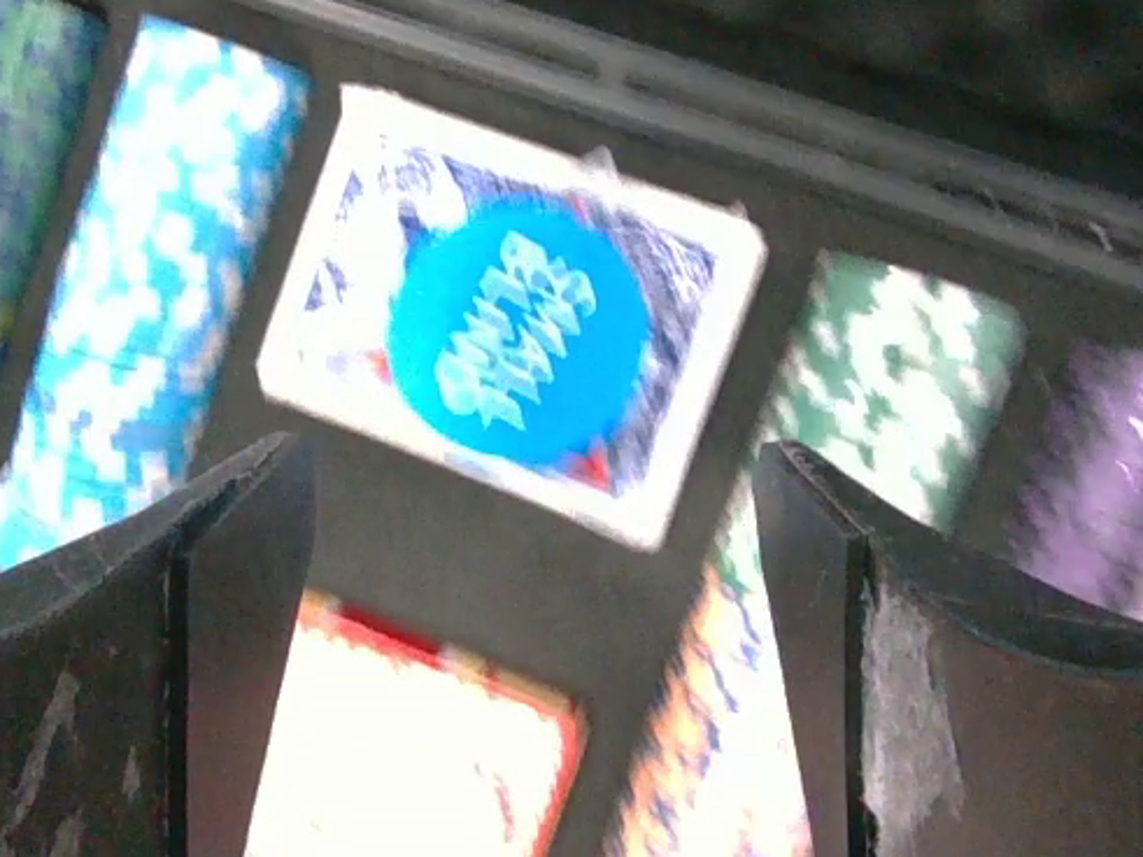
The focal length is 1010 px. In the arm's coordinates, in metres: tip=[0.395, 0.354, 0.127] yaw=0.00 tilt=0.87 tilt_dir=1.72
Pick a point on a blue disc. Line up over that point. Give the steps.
Blue disc: at (513, 331)
Spot straight below the gripper: (583, 432)
Error right in the picture ≈ -0.013 m
Error up in the picture ≈ 0.019 m
Picture right, in the arm's axes = (cos(yaw), sin(yaw)) = (cos(0.00), sin(0.00)) = (1.000, 0.000)
Picture up, in the arm's axes = (-sin(yaw), cos(yaw)) = (0.000, 1.000)
Move = error right × picture right + error up × picture up = -0.013 × (1.000, 0.000) + 0.019 × (0.000, 1.000) = (-0.013, 0.019) m
Goal = tip + move = (0.395, 0.354) + (-0.013, 0.019) = (0.382, 0.373) m
Distance to move = √((-0.013)² + 0.019²) = 0.023 m
Already lined up (within 0.02 m)? 0.023 ≥ 0.02, so no
